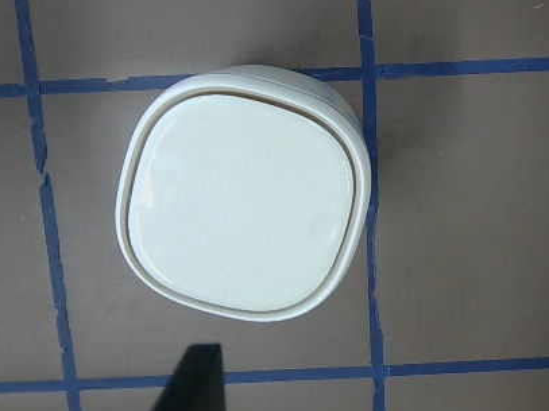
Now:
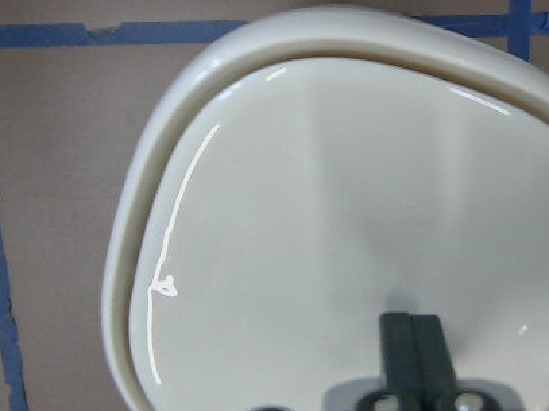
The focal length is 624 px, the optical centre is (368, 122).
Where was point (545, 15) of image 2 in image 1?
[383, 66]
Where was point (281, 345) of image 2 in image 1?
[200, 233]
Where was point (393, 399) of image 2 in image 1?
on the gripper
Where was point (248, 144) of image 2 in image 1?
[181, 136]
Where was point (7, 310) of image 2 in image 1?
[57, 259]
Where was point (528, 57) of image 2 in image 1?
[375, 92]
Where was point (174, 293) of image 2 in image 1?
[149, 204]
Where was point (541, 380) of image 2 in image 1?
[326, 249]
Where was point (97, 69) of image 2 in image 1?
[114, 105]
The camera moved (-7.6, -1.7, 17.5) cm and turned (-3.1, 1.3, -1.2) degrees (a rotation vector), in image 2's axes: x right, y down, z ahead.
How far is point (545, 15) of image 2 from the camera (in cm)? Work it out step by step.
In image 1: (383, 66)
Lens distortion: small
Without the rotation = (383, 66) rotated by (3.1, -1.3, 1.2) degrees = (370, 32)
Shift in x = 370 - 545 = -175 px
Pixels from centre = 370 - 368 = 2 px
Depth = (focal length · move right - pixels from centre · move ahead) / shift = (624 · (-7.6) - 2 · 17.5) / (-175) = (-4742.4 - 35) / (-175) = -4777.4 / (-175) = 27.3 cm
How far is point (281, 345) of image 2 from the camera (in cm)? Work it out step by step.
In image 1: (200, 233)
Lens distortion: small
Without the rotation = (200, 233) rotated by (3.1, -1.3, 1.2) degrees = (184, 195)
Shift in y = 195 - 345 = -150 px
Pixels from centre = 195 - 122 = 73 px
Depth = (focal length · move down - pixels from centre · move ahead) / shift = (624 · (-1.7) - 73 · 17.5) / (-150) = (-1060.8 - 1277.5) / (-150) = -2338.3 / (-150) = 15.6 cm
